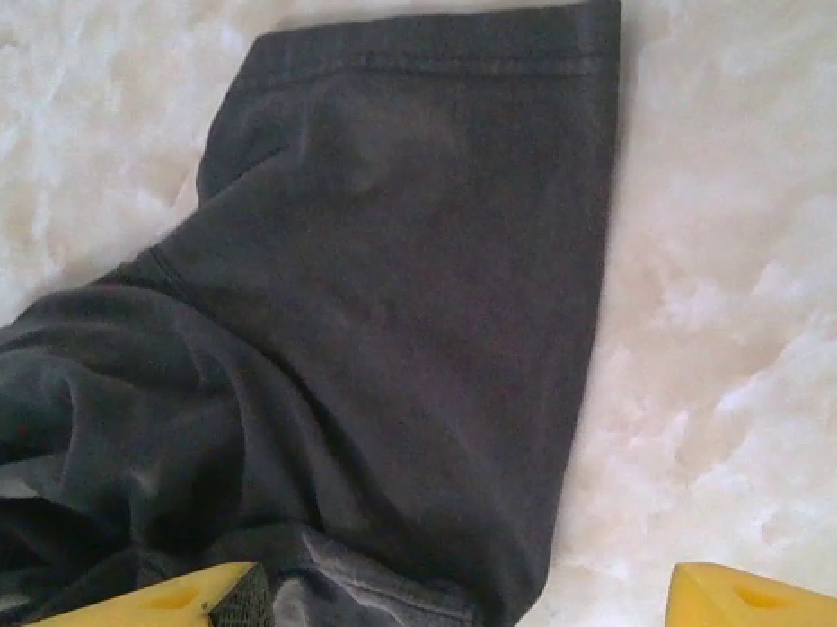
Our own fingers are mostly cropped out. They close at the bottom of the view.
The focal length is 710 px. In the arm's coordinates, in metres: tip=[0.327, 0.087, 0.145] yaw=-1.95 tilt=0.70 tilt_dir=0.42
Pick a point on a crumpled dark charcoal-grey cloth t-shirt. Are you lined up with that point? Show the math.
Crumpled dark charcoal-grey cloth t-shirt: at (408, 306)
Spot straight below the gripper: (700, 456)
Offset right in the image ≈ -0.099 m
Offset up in the image ≈ 0.047 m
Image right, in the arm's axes = (cos(yaw), sin(yaw)) = (cos(-1.95), sin(-1.95)) = (-0.370, -0.929)
Image up, in the arm's axes = (-sin(yaw), cos(yaw)) = (0.929, -0.370)
Move = offset right × image right + offset up × image up = -0.099 × (-0.370, -0.929) + 0.047 × (0.929, -0.370) = (0.080, 0.075) m
Goal = tip + move = (0.327, 0.087) + (0.080, 0.075) = (0.407, 0.162) m
Length of the move = √(0.080² + 0.075²) = 0.110 m
Lined up (within 0.02 m)? 0.110 ≥ 0.02, so no
